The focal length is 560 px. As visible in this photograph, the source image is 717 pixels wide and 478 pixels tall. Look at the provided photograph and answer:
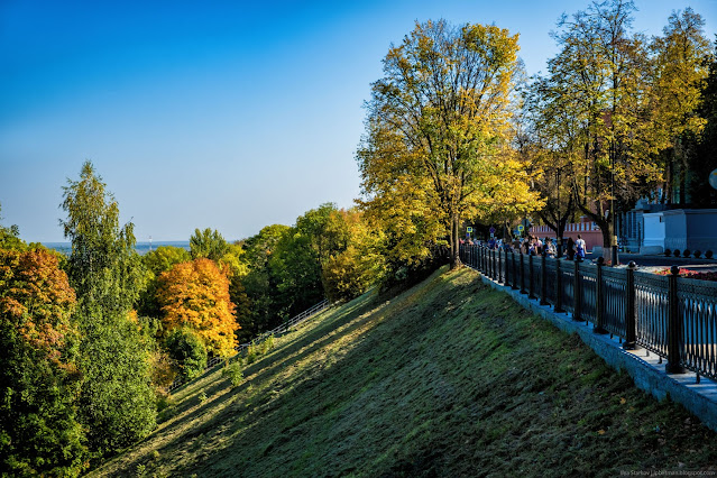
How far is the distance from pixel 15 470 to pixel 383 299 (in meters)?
19.0

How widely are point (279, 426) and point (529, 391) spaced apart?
9.00 m

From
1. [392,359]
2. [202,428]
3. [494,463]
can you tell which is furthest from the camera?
[202,428]

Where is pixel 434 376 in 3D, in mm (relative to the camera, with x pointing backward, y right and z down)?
(-12453, 1690, 3045)

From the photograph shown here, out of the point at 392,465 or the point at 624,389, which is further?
the point at 392,465

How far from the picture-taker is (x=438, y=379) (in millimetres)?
12031

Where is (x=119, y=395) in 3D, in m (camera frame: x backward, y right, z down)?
(-25.75, -10.95, 7.17)

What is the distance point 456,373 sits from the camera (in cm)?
1169

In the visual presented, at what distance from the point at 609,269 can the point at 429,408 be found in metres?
4.09

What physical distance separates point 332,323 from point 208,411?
34.0 feet

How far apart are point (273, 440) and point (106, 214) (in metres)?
18.6

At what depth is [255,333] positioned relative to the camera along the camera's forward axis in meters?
69.6

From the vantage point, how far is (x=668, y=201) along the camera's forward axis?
4362cm

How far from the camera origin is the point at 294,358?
25203mm

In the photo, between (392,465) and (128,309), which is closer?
(392,465)

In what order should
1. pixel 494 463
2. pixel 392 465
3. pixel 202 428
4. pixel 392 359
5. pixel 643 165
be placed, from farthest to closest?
pixel 643 165 → pixel 202 428 → pixel 392 359 → pixel 392 465 → pixel 494 463

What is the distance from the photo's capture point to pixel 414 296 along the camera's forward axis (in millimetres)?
25219

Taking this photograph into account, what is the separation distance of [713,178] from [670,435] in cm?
1192

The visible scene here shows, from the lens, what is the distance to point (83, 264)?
1089 inches

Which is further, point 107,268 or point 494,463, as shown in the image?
point 107,268

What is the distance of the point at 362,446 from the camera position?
10789 mm

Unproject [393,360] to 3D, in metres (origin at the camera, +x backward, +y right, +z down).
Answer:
(-16.67, 1.03, 3.61)

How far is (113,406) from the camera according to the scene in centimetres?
2541
